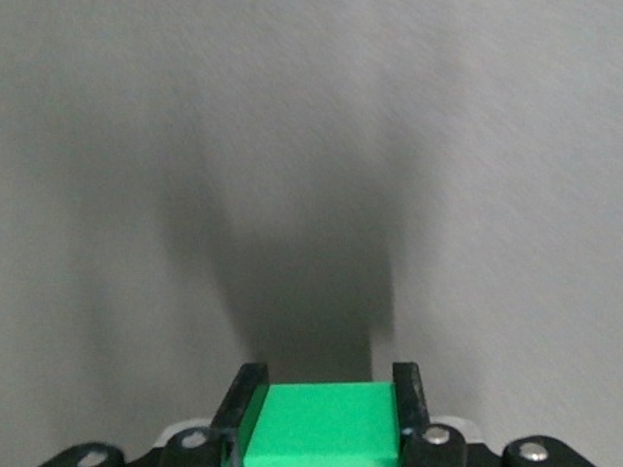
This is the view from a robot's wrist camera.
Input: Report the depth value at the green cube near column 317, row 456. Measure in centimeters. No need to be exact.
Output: Roughly 12 cm.
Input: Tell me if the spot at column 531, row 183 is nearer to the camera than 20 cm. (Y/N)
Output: Y
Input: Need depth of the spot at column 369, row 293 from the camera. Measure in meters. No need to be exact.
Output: Close to 0.17 m.
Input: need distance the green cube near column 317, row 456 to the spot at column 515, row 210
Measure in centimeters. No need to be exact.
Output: Around 9 cm, point to point.
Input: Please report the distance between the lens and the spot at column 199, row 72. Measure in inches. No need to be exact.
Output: Around 6 in.
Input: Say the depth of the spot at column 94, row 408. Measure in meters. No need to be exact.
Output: 0.19 m, roughly.
